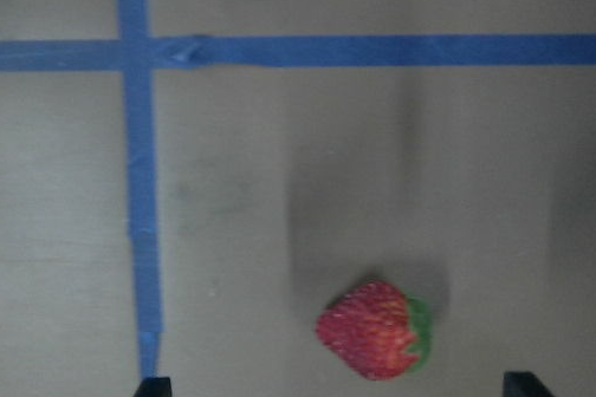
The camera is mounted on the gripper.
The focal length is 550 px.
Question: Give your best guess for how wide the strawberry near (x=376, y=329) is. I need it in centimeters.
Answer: 3.3

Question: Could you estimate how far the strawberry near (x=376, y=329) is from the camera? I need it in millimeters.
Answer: 177

